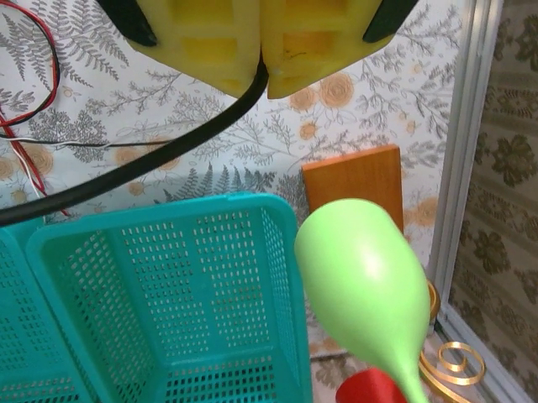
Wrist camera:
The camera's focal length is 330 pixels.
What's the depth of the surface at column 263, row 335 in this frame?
The distance from the camera to the surface at column 263, row 335 is 51.6 cm.
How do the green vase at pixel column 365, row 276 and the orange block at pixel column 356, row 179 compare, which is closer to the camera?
Of the green vase at pixel column 365, row 276 and the orange block at pixel column 356, row 179, the lower depth value goes to the green vase.
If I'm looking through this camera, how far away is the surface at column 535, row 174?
The surface at column 535, row 174 sits 38.6 cm from the camera.
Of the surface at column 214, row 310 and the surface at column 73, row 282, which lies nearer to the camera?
From the camera's viewpoint, the closer of the surface at column 214, row 310 and the surface at column 73, row 282 is the surface at column 73, row 282.
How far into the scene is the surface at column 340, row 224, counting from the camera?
From where the picture was taken, the surface at column 340, row 224 is about 22.2 cm away.
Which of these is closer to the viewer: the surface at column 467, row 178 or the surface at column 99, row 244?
Of the surface at column 467, row 178 and the surface at column 99, row 244, the one in front from the camera's view is the surface at column 99, row 244.
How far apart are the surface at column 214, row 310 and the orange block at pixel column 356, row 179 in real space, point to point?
Between the surface at column 214, row 310 and the orange block at pixel column 356, row 179, the distance is 28.3 cm.
